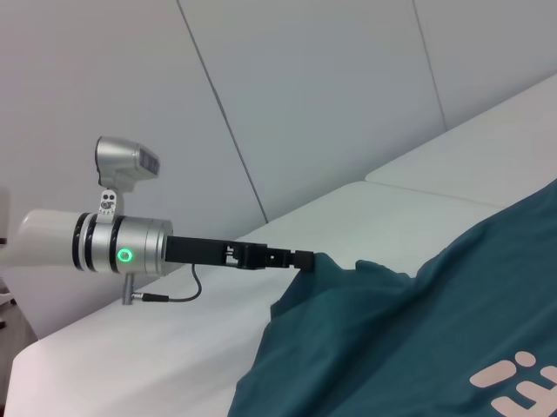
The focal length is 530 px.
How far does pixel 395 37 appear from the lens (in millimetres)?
915

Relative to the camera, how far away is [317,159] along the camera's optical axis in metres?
0.93

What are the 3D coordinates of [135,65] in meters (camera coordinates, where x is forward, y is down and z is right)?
(0.775, -0.213, -0.216)

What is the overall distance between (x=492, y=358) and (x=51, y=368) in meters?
0.53

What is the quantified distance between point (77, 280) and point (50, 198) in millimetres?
137

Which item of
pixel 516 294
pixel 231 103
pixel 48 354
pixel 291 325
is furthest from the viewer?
pixel 231 103

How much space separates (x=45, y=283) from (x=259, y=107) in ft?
1.42

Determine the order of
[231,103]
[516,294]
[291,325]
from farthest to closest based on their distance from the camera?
[231,103]
[291,325]
[516,294]

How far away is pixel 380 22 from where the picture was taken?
89.7 cm

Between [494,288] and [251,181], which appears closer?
[494,288]

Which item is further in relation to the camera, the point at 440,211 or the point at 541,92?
the point at 541,92

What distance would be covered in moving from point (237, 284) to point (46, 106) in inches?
14.54

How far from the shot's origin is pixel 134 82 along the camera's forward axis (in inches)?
30.74

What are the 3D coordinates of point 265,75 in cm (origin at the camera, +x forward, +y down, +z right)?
(85.5, -22.1, -2.8)

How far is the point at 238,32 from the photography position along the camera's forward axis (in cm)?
82.1

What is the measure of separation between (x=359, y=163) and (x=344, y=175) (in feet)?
0.12

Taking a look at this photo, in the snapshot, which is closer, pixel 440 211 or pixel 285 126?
pixel 440 211

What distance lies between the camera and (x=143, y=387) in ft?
1.76

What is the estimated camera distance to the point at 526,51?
3.320 ft

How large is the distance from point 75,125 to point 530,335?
0.65 meters

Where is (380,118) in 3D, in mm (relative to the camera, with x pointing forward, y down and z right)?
(948, -167, 175)

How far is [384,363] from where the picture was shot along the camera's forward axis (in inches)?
15.97

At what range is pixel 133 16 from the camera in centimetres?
75.8
